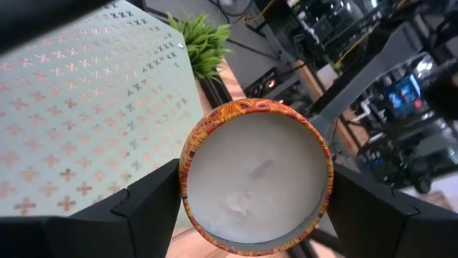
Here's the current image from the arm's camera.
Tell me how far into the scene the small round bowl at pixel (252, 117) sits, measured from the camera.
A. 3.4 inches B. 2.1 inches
A.
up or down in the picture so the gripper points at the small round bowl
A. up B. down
A.
